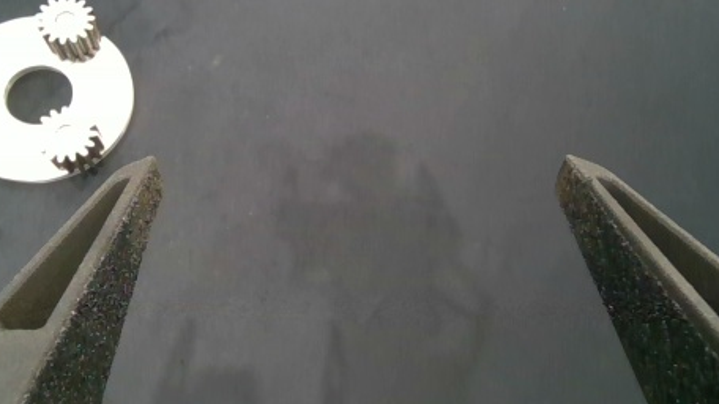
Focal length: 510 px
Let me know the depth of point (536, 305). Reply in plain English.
In camera coordinates, point (536, 305) has a depth of 420 millimeters.
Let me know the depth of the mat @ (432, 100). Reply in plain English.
In camera coordinates, the mat @ (432, 100) has a depth of 451 millimeters.
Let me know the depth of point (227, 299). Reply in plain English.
In camera coordinates, point (227, 299) has a depth of 364 millimeters.
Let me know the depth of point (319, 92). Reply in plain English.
In camera coordinates, point (319, 92) has a depth of 428 millimeters.
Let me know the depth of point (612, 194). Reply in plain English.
In camera coordinates, point (612, 194) has a depth of 112 millimeters.
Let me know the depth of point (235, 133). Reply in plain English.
In camera coordinates, point (235, 133) has a depth of 401 millimeters.
